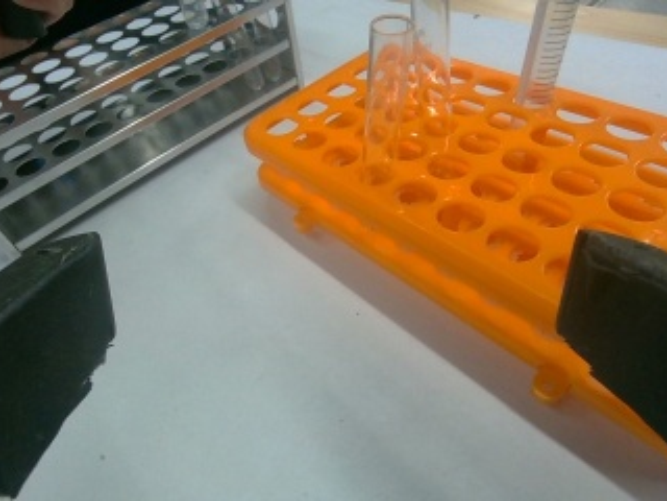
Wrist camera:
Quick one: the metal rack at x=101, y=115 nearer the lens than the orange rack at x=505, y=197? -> no
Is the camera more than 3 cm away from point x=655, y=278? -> yes
